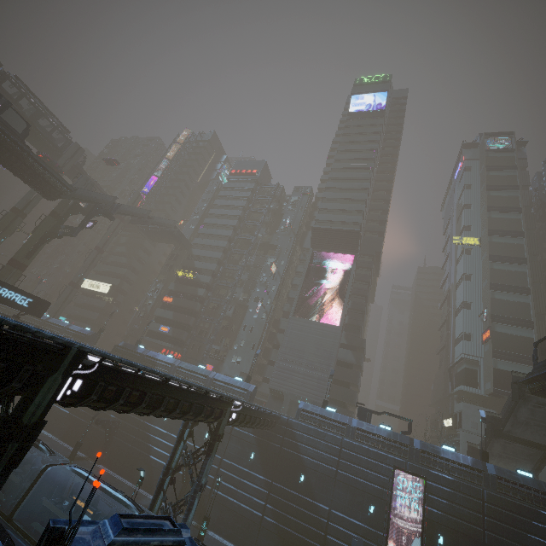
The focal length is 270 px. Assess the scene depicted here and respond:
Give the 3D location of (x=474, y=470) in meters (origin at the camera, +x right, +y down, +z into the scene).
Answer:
(18.28, 17.89, 24.73)

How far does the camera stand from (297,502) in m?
26.5

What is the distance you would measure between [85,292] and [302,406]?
204 ft

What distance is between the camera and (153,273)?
7550 cm

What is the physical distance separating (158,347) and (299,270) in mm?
32392

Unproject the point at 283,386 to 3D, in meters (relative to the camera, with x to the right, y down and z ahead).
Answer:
(1.68, 17.90, 42.91)

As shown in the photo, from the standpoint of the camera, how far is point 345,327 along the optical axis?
4856cm

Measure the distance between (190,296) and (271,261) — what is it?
59.6 feet

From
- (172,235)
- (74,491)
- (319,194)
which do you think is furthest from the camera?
(319,194)

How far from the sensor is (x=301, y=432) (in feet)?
96.9

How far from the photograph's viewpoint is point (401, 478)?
2533 cm

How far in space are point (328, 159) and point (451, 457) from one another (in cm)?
6764

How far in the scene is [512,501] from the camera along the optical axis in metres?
22.7

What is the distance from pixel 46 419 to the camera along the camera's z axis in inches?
1528

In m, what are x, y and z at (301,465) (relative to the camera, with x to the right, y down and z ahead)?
(2.94, 19.78, 28.06)

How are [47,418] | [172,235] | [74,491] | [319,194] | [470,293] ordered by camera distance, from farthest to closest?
1. [319,194]
2. [172,235]
3. [470,293]
4. [47,418]
5. [74,491]

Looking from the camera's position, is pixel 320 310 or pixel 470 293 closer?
pixel 470 293

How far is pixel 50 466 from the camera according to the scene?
17.7m

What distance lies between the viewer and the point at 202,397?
51.2 ft

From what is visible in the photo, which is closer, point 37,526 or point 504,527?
point 37,526

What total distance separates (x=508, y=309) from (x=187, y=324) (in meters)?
56.1

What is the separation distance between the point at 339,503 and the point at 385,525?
3.99 meters

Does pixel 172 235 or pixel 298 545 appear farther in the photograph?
pixel 172 235
